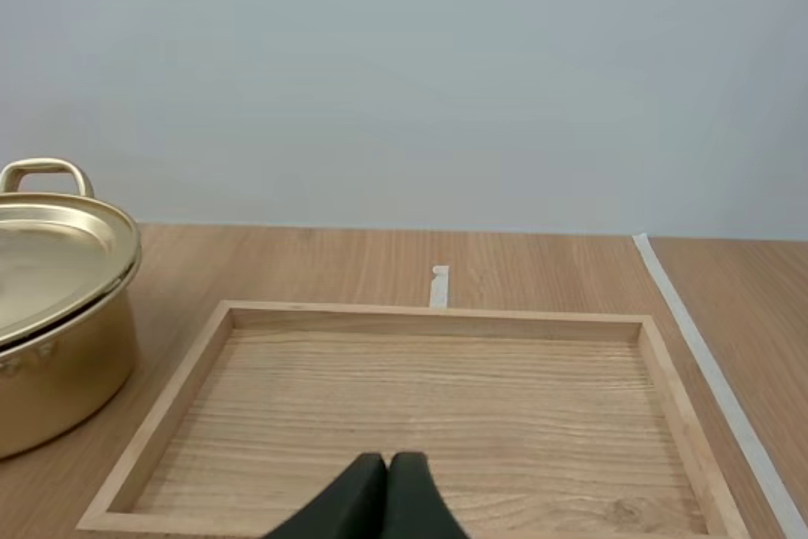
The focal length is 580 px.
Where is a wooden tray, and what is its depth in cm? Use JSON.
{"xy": [553, 421], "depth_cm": 29.5}
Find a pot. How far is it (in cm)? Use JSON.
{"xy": [58, 256], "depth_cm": 29.2}
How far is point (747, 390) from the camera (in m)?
0.327
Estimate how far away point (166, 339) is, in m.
0.354
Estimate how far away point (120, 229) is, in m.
0.311
